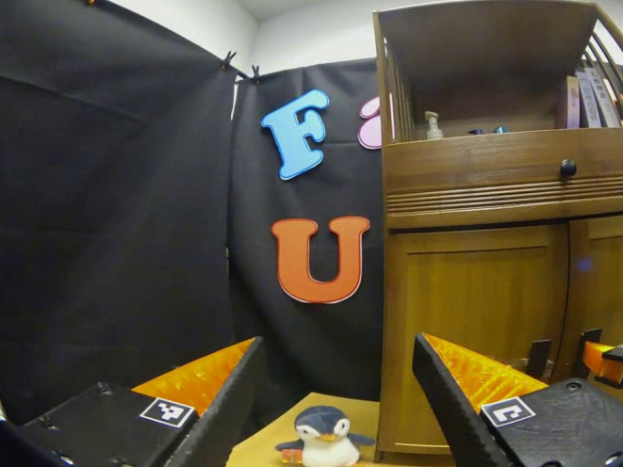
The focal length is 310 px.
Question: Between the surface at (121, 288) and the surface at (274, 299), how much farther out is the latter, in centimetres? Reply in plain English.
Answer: Approximately 30 centimetres.

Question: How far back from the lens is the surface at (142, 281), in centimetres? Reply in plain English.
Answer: Depth: 64 centimetres.

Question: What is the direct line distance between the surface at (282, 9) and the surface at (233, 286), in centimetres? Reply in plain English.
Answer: ~210 centimetres

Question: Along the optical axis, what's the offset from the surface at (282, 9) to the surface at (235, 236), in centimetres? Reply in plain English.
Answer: Something like -69 centimetres.

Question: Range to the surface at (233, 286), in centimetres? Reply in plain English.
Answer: Around 90 centimetres.

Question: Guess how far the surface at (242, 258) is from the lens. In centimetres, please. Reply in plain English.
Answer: It's roughly 90 centimetres from the lens.

